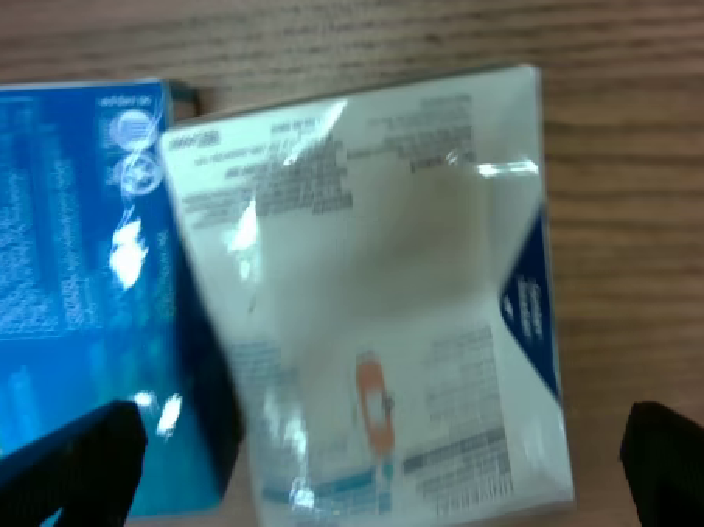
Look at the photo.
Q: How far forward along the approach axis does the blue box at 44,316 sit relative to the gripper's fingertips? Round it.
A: 3 centimetres forward.
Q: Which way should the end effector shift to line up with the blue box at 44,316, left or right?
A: Left, no doubt.
